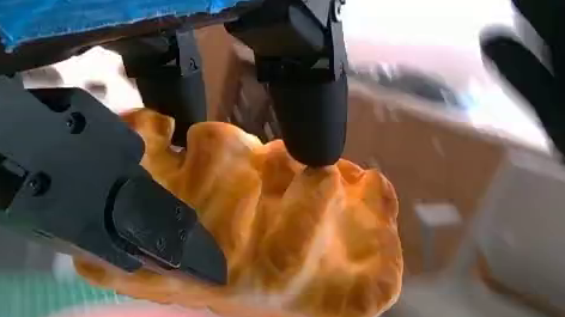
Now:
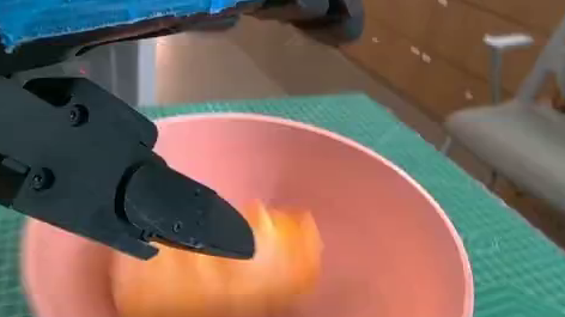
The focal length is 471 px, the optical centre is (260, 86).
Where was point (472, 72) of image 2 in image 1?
[405, 240]
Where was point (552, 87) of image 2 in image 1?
[481, 264]
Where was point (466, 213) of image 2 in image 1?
out of view
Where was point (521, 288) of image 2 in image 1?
out of view
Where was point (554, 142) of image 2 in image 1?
out of view
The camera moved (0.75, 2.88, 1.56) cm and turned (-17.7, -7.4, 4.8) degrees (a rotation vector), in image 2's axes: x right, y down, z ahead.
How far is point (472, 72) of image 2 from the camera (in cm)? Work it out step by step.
Same point in image 1: (405, 240)
Lens distortion: small
Corrected for the turn = (405, 240) rotated by (17.7, 7.4, -4.8) degrees = (473, 78)
Disparity in y = 78 − 72 = 6 px, too small to triangulate
Depth ≈ 182.6 cm
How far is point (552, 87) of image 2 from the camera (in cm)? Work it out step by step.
Same point in image 1: (481, 264)
Lens distortion: small
Corrected for the turn = (481, 264) rotated by (17.7, 7.4, -4.8) degrees = (553, 96)
Disparity in y = 96 − 87 = 9 px, too small to triangulate
Depth ≈ 136.9 cm
